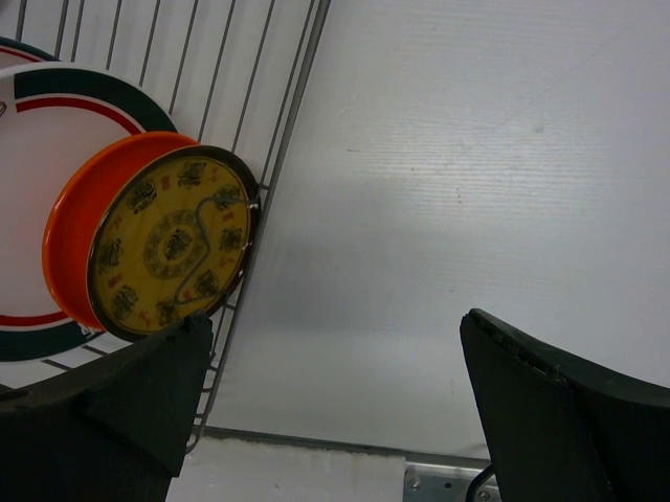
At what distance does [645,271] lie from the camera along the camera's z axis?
338 millimetres

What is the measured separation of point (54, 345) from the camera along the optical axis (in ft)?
0.941

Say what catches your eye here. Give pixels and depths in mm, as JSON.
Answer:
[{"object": "yellow plate", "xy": [173, 246], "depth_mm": 298}]

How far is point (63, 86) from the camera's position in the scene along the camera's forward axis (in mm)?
233

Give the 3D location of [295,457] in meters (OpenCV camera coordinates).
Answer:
(-0.043, 0.196, 0.393)

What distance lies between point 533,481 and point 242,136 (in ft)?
1.066

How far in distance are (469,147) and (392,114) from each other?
0.226ft

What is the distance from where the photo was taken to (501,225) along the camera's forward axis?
34.3 cm

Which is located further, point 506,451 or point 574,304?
point 574,304

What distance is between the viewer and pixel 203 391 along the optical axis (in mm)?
399

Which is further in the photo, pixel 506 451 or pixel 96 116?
pixel 96 116

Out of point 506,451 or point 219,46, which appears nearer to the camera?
point 506,451

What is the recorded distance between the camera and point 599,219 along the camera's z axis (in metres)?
0.334

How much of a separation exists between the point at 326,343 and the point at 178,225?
167 millimetres

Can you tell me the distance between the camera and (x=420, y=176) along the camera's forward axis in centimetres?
34.3

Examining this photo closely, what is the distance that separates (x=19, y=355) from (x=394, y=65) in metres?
0.344

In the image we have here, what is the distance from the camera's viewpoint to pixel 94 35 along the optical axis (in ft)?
1.146

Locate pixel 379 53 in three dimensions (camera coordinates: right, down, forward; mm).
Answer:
(32, -161, 330)
